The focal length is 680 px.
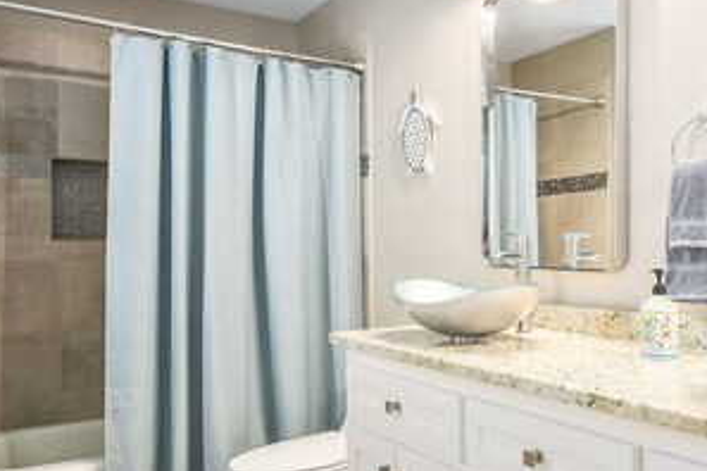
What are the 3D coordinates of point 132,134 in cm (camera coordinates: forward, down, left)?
(261, -35, 75)

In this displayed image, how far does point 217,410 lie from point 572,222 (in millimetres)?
1502

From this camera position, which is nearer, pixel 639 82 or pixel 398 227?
pixel 639 82

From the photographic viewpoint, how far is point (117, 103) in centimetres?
262

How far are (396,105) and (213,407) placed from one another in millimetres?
1340

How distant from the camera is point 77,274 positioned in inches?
126

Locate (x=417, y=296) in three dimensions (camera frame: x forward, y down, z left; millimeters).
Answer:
(2214, 199, -219)

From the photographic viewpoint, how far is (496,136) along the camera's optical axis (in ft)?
7.16

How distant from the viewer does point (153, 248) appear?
2598 millimetres

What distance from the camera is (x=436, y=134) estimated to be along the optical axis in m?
2.49

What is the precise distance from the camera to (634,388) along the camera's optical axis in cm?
107

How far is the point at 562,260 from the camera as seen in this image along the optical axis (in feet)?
6.26

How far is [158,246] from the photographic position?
2.63 metres

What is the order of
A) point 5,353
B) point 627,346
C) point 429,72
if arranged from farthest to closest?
point 5,353 > point 429,72 > point 627,346

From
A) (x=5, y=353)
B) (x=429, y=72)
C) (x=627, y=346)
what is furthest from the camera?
(x=5, y=353)

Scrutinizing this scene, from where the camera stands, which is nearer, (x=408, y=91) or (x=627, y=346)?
(x=627, y=346)

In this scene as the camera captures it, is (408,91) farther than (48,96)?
No

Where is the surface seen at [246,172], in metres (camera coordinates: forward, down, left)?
(2.77, -0.24, 0.39)

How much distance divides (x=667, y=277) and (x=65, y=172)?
2.60m

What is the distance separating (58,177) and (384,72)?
1.47 metres

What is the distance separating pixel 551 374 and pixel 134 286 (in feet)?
5.71

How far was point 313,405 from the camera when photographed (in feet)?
9.31

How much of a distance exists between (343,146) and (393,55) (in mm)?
427
